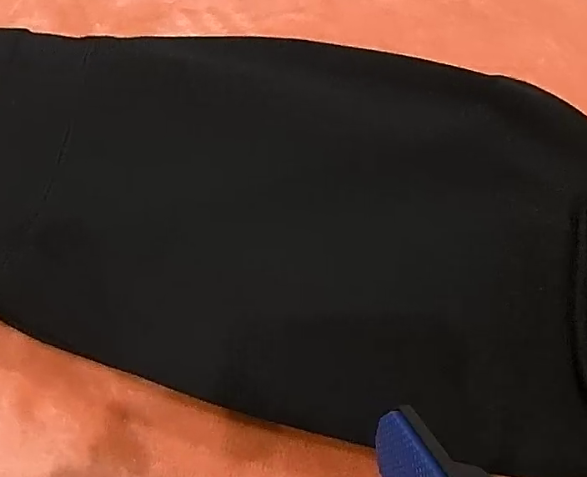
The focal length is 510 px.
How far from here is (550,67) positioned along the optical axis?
1.178 ft

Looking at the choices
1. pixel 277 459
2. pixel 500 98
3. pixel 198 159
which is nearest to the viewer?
pixel 277 459

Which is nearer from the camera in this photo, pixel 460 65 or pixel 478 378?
pixel 478 378

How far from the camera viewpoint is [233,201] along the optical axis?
223mm

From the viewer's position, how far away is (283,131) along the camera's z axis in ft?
0.812

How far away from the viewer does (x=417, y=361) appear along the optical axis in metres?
0.204

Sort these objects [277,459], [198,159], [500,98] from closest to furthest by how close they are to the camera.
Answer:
[277,459], [198,159], [500,98]

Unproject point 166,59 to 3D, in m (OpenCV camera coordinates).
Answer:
(-0.063, -0.095, 0.254)

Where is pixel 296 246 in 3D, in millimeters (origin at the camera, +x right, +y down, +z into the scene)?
(1, 3, 218)

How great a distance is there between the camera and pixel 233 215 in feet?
0.720

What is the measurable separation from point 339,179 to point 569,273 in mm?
131

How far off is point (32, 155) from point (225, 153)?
0.300 feet

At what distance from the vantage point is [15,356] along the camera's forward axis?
18.7cm

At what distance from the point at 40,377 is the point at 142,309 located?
5.3cm

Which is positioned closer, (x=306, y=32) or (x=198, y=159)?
(x=198, y=159)

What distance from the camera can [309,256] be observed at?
217 millimetres

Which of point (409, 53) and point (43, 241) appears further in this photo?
point (409, 53)

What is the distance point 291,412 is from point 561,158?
0.228 metres

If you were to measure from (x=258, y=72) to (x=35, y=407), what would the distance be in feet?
0.663

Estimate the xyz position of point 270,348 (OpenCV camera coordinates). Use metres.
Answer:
(-0.008, 0.042, 0.195)

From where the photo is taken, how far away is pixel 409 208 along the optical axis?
0.785ft

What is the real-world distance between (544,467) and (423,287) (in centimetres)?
9.9

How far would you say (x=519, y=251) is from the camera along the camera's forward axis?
0.240m
